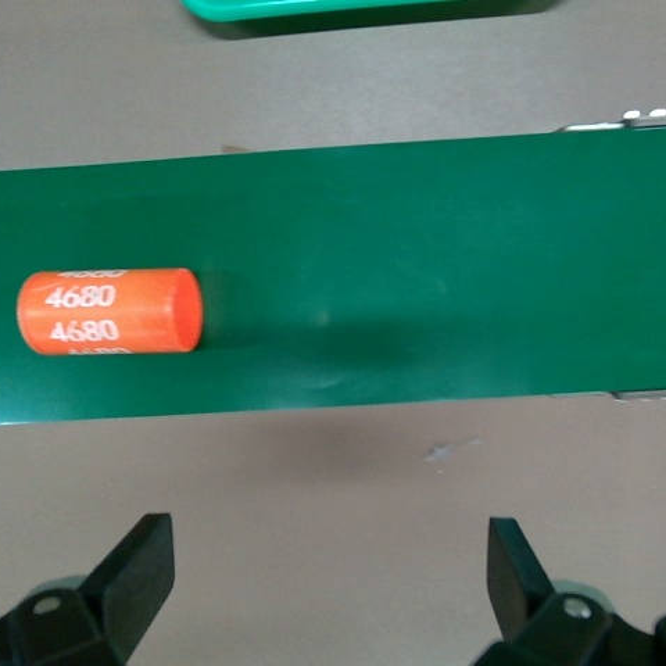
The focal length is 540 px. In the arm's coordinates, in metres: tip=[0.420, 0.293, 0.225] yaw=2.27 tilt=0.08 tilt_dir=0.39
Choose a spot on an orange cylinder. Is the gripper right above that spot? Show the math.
Orange cylinder: pixel (147, 311)
Spot straight below the gripper: (356, 385)
Offset right in the image ≈ -0.104 m
Offset up in the image ≈ 0.050 m
Image right, in the arm's axes = (cos(yaw), sin(yaw)) = (cos(2.27), sin(2.27)) = (-0.644, 0.765)
Image up, in the arm's axes = (-sin(yaw), cos(yaw)) = (-0.765, -0.644)
Move = offset right * image right + offset up * image up = -0.104 * (-0.644, 0.765) + 0.050 * (-0.765, -0.644) = (0.029, -0.112) m
Goal = tip + move = (0.420, 0.293) + (0.029, -0.112) = (0.449, 0.181) m
Length of the move = sqrt(0.029^2 + (-0.112)^2) = 0.116 m
Lined up (within 0.02 m)? 0.116 >= 0.02, so no
